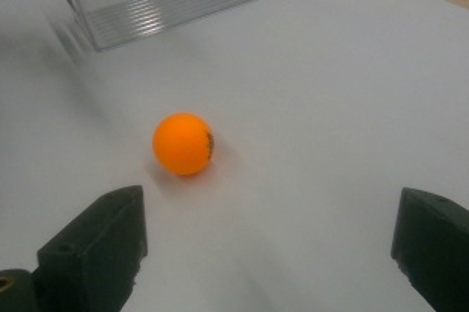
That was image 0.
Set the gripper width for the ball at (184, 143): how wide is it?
4 centimeters.
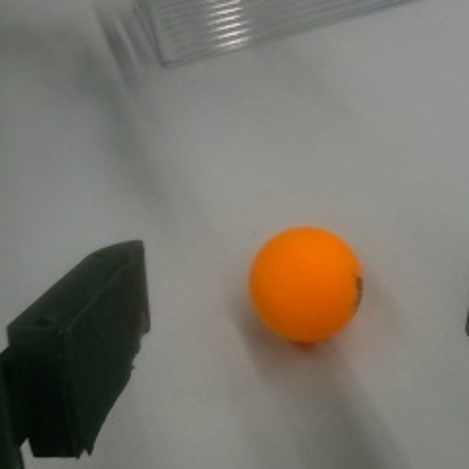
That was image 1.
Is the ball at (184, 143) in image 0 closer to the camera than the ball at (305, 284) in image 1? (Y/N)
N.
